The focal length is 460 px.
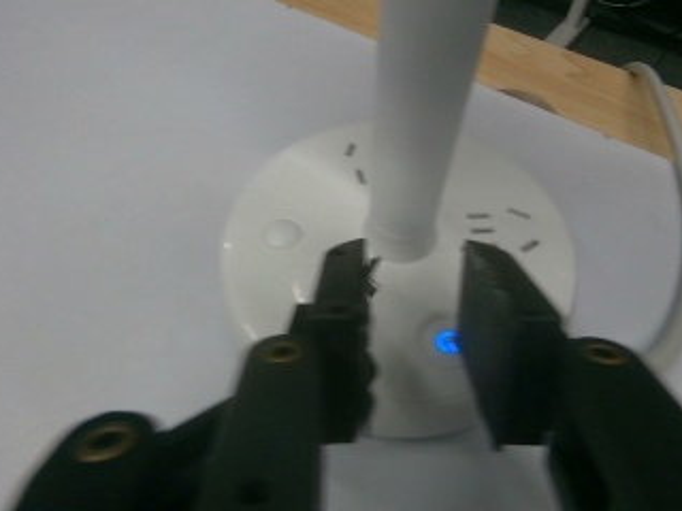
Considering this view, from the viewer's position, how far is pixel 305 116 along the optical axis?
0.752 ft

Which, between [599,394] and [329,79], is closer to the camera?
[599,394]

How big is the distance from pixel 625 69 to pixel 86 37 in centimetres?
32.8

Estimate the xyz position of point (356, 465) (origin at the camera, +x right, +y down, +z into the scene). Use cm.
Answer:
(0.5, 6.3, 13.8)

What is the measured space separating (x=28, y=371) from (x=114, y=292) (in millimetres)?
36

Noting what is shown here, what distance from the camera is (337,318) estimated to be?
0.077 meters

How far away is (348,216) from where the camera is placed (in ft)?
0.507

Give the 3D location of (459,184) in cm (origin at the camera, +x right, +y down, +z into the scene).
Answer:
(4.2, -2.5, 16.3)

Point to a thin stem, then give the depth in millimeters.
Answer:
[427, 105], 100 millimeters

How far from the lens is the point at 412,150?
0.111 m

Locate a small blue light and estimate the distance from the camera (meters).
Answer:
(444, 343), 0.128 meters

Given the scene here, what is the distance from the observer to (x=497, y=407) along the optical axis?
7.8cm

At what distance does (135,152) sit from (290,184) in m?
0.094

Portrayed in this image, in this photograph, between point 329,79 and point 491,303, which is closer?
point 491,303

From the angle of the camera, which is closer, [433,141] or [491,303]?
[491,303]

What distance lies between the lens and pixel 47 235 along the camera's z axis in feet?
0.619

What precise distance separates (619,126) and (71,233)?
282 millimetres

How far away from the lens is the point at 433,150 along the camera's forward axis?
0.110 metres

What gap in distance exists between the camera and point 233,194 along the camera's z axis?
7.88 inches
